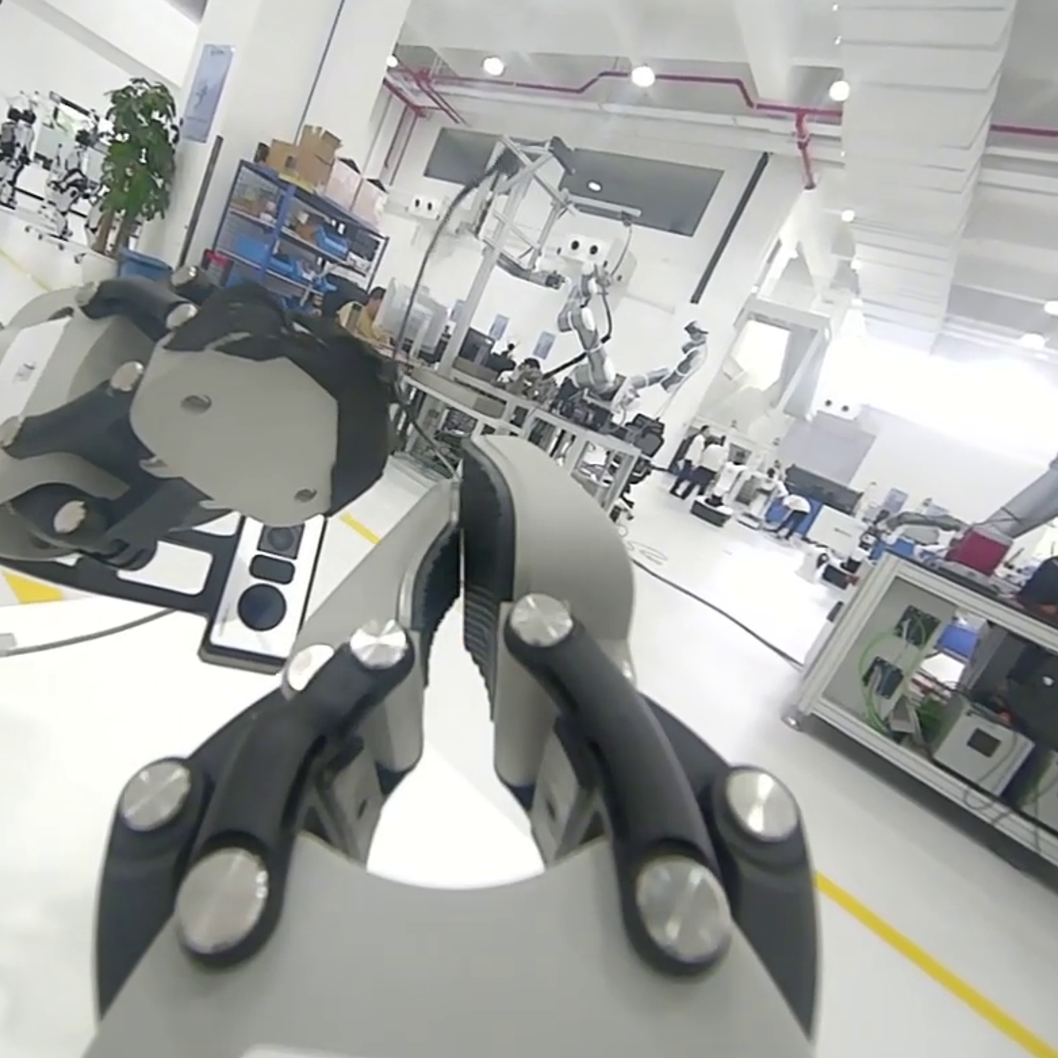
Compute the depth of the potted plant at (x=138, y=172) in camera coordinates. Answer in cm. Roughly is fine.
~478 cm
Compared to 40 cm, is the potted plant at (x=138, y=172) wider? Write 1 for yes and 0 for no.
1
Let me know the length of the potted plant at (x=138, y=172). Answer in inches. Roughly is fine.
~48 in
